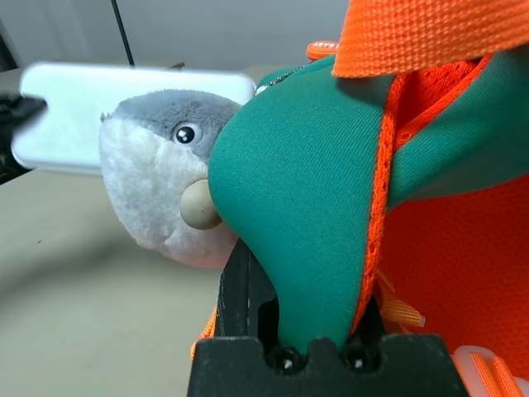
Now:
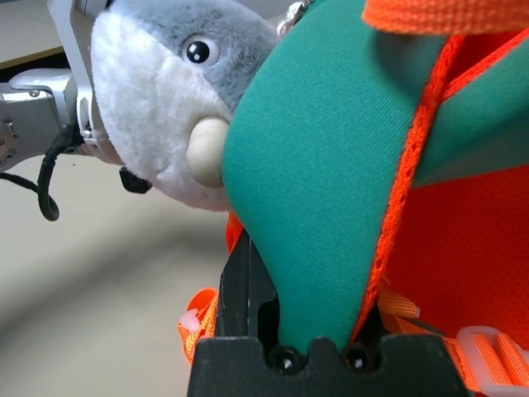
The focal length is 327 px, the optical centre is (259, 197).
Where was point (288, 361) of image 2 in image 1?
on the gripper
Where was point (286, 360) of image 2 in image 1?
on the gripper
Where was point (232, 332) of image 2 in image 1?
on the gripper
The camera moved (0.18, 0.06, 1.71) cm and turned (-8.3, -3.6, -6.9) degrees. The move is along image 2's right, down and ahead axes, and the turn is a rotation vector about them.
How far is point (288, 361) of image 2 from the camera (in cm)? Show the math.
Same point in image 1: it moves with the camera, so can't triangulate
Depth: about 6.4 cm
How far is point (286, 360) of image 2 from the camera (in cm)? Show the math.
Same point in image 1: it moves with the camera, so can't triangulate
Depth: about 6.5 cm
